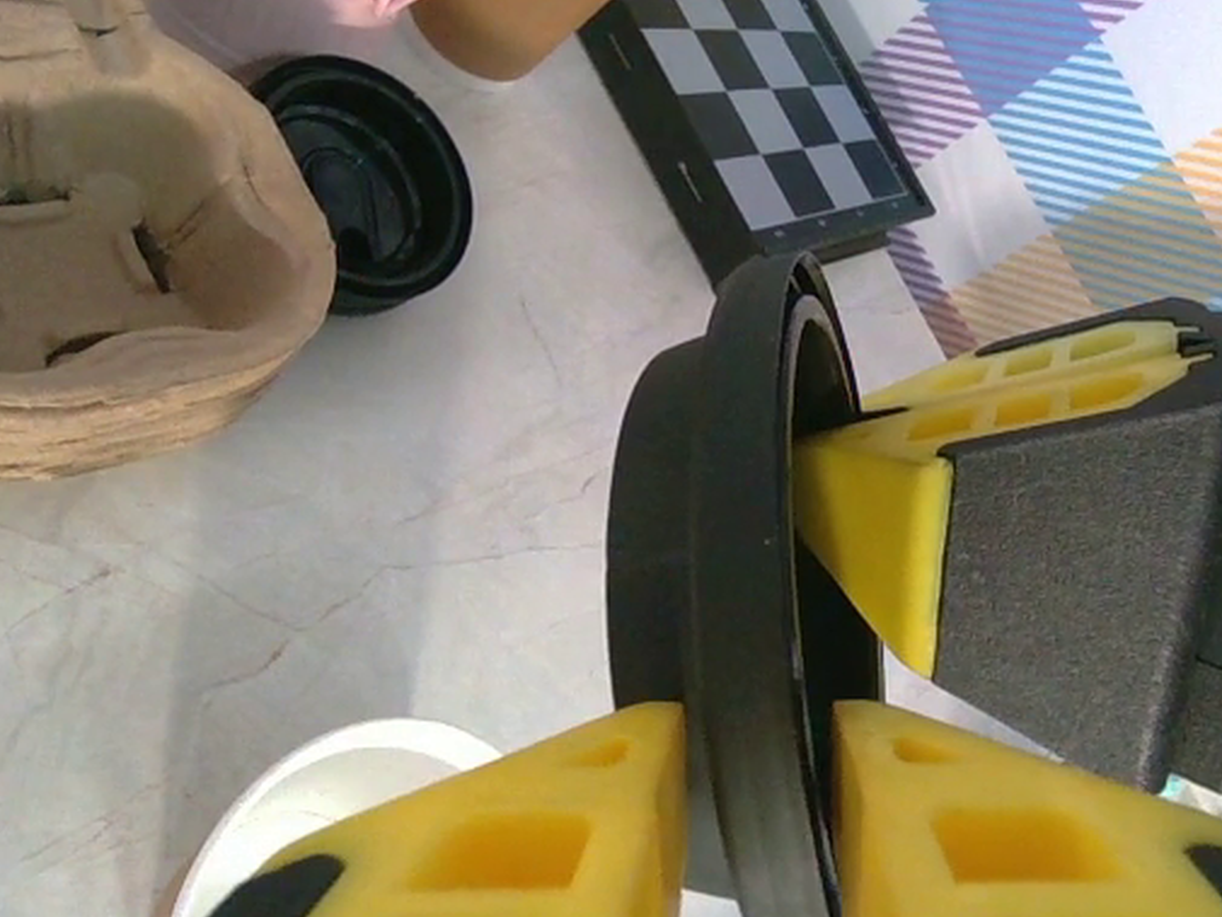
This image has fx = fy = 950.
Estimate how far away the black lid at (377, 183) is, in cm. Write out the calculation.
Actual span ~ 8.8 cm
Opposite edges: (332, 57), (418, 294)
Span in pixels = sqrt((418 - 332)**2 + (294 - 57)**2) = 252 px
Depth = focal length * actual span / span in pixels = 950 * 8.8 / 252 = 33.2 cm
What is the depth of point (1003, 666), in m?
0.131
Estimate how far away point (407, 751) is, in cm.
23.2
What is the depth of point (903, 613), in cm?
13.4
